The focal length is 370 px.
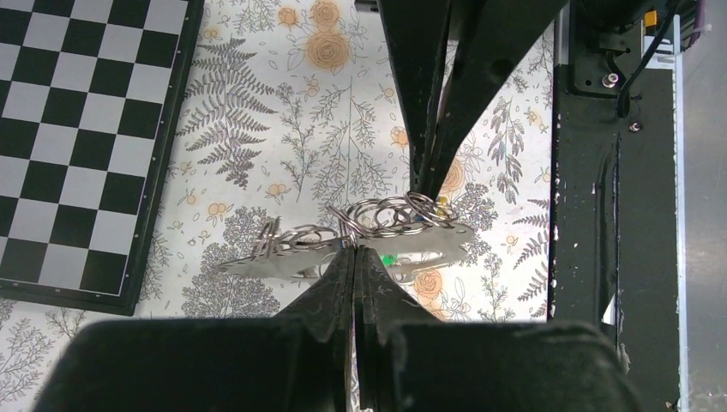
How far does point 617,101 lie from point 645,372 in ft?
0.857

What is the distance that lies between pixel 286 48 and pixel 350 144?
0.121 meters

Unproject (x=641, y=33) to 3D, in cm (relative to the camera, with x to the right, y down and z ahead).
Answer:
(28.6, -18.2, 37.7)

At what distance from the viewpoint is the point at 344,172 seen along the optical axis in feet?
1.178

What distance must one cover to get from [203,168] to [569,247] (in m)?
0.362

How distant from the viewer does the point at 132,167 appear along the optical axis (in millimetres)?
334

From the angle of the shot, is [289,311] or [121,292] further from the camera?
[121,292]

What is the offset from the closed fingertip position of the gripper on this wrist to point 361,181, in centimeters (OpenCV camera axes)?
(-0.2, -4.6, 20.9)

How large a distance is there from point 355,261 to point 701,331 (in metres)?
0.400

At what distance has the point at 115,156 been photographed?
335 millimetres

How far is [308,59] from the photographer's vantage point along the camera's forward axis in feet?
1.227

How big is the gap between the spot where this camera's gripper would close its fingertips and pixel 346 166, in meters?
0.220

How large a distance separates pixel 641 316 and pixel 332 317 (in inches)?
15.17

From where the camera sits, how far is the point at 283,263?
0.189m

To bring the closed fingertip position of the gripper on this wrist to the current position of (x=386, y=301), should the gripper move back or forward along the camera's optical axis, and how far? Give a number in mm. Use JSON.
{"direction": "back", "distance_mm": 62}

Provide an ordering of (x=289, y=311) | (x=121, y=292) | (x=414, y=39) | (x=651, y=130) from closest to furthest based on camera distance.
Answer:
(x=289, y=311) < (x=414, y=39) < (x=121, y=292) < (x=651, y=130)

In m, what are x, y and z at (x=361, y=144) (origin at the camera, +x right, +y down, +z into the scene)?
(-0.004, -0.064, 0.363)

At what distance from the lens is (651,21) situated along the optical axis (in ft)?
1.243

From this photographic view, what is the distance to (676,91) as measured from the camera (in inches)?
14.82

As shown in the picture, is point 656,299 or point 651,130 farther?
point 651,130

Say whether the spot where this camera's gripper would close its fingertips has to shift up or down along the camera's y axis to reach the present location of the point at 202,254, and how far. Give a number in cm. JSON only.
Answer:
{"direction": "down", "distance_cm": 2.3}

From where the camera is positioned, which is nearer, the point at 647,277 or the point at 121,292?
the point at 121,292

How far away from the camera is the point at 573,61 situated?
0.372 metres

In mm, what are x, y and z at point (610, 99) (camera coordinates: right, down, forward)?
(251, -113, 373)

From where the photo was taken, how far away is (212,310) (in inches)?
13.31

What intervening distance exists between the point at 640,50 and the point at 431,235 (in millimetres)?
380

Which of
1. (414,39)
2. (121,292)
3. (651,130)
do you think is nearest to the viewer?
(414,39)
